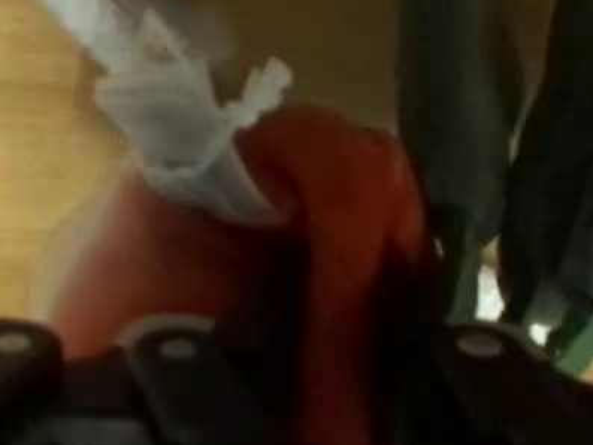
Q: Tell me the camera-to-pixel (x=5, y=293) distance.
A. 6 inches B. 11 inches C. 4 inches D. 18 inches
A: B. 11 inches
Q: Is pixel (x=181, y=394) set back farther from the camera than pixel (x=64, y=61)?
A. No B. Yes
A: A. No
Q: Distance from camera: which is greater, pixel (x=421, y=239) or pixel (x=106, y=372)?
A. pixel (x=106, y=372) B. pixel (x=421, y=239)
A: B. pixel (x=421, y=239)
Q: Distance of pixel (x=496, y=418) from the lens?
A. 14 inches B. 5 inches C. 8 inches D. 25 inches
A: B. 5 inches
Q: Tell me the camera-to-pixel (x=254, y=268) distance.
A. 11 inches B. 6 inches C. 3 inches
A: B. 6 inches
